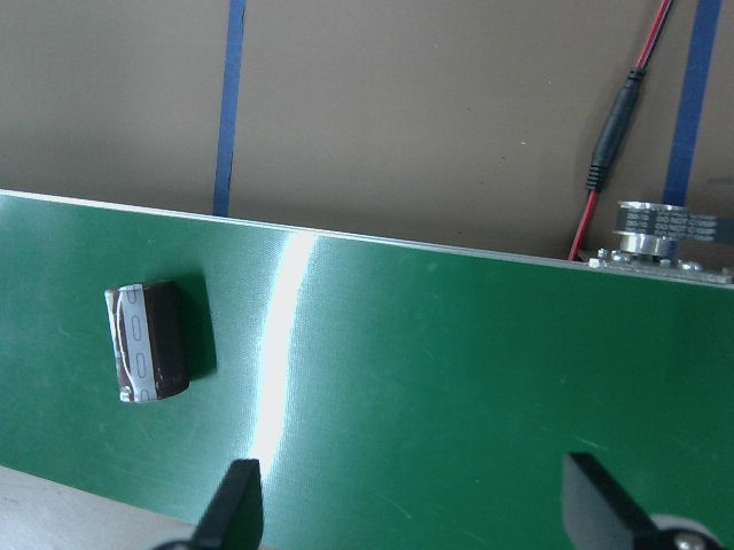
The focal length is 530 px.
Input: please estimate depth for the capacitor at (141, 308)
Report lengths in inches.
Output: 9.4 in.
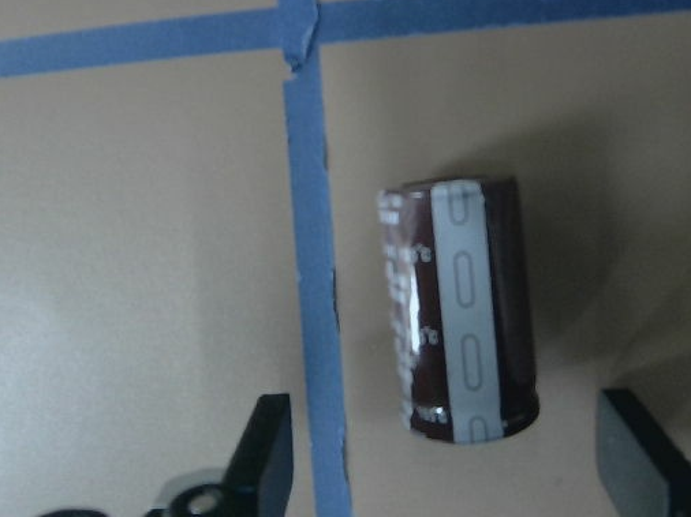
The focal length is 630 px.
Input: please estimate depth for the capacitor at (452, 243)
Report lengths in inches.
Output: 4.8 in.
